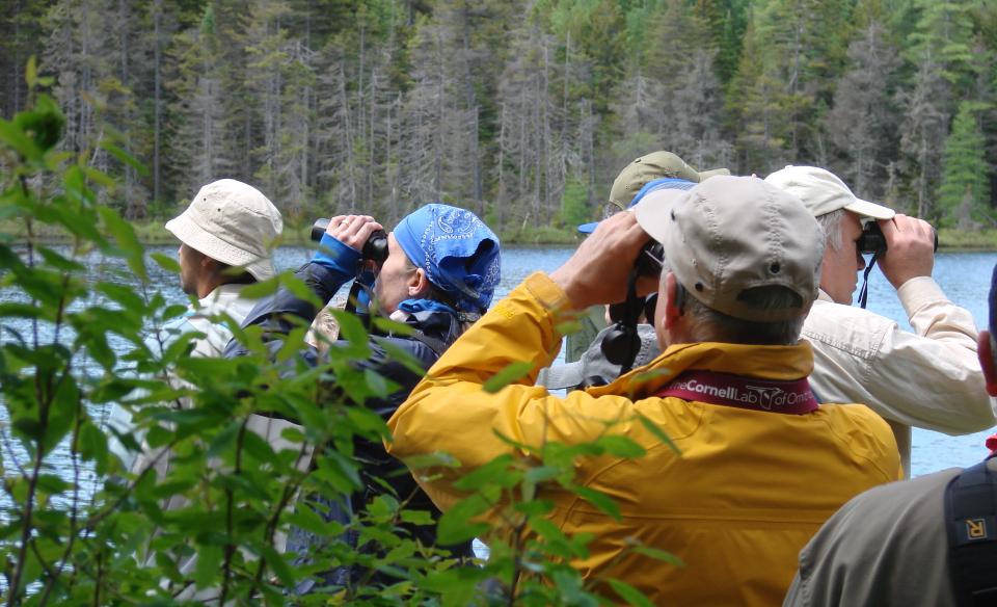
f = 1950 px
**Question:** What depth does the camera see the binoculars @ (877, 239) at?
a: 7.35 m
b: 3.42 m
**Answer:** b

**Question:** How much distance separates the camera from the beige baseball cap @ (737, 243)?
a: 2.58 m
b: 4.25 m
**Answer:** a

**Question:** Can you tell how far the olive green cap @ (652, 173) is from the camera?
a: 4.45 m
b: 15.90 m
c: 8.41 m
**Answer:** a

**Question:** Camera-to-black binoculars @ (369, 246) range?
a: 1.94 m
b: 1.05 m
c: 3.56 m
d: 0.57 m
**Answer:** c

**Question:** How much distance separates the camera from point (223, 494)?
a: 4.02 m
b: 2.23 m
c: 7.27 m
**Answer:** b

**Question:** Where along the depth axis is point (931, 363), counting from the camera?
a: 5.74 m
b: 3.17 m
**Answer:** b

**Question:** How far back from the lens is point (326, 395)?
a: 2.22 m
b: 4.40 m
**Answer:** a

**Question:** What's the depth of point (892, 397) in this frame?
a: 6.56 m
b: 3.20 m
**Answer:** b

